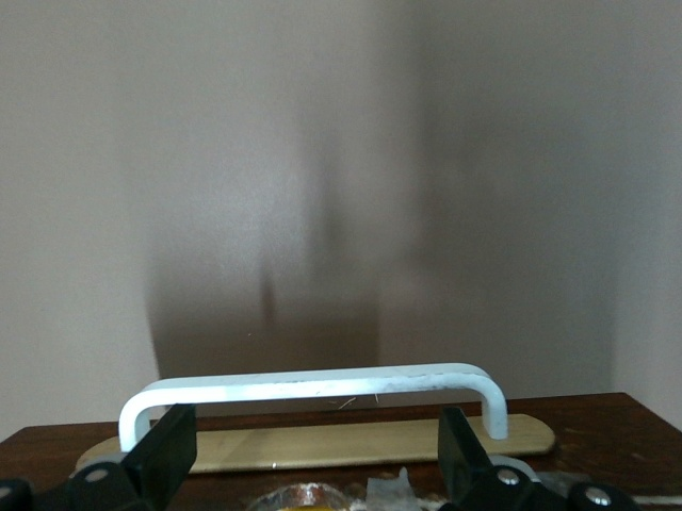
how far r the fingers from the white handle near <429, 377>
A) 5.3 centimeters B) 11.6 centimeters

A

